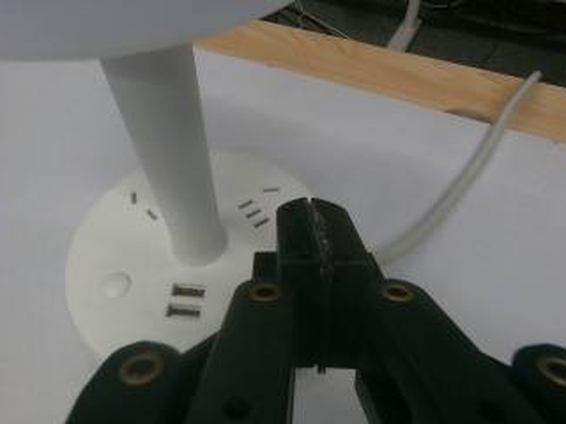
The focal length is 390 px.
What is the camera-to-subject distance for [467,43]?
152.0 centimetres

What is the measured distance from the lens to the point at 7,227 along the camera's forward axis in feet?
0.669

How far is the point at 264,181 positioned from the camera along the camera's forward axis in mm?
188

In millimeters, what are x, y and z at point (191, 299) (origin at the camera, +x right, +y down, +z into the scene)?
(-36, 34, 150)

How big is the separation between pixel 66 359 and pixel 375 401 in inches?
5.85

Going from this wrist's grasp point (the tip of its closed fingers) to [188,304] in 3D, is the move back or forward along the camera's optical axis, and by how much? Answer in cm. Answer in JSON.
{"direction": "forward", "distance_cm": 3.6}

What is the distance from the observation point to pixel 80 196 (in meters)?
0.217

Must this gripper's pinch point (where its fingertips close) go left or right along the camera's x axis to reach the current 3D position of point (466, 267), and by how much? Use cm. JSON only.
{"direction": "right", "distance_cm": 8.6}

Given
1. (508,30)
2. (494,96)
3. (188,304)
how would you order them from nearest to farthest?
(188,304), (494,96), (508,30)

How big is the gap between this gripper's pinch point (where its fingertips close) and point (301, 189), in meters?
0.076

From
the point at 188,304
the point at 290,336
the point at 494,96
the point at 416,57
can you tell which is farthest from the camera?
the point at 416,57

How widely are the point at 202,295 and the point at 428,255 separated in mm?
117

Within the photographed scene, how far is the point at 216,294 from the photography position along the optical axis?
15.1cm

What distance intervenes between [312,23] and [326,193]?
5.124 feet

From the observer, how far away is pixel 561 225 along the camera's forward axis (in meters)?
0.212

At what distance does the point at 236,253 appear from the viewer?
6.38 inches

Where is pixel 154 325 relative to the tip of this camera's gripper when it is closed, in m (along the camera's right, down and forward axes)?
(-0.054, 0.037, 0.031)

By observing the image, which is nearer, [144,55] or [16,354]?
[144,55]

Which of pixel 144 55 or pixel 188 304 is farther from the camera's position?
pixel 188 304

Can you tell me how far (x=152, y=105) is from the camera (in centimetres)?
9.8

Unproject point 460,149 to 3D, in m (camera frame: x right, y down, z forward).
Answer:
(0.112, -0.040, 0.247)

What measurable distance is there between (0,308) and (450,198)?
236 millimetres

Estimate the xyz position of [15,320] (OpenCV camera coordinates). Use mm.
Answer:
(-124, 51, 173)

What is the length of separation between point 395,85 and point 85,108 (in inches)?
9.46

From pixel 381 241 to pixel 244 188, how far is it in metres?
0.077

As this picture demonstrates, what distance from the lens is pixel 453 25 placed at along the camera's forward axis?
159.6 centimetres
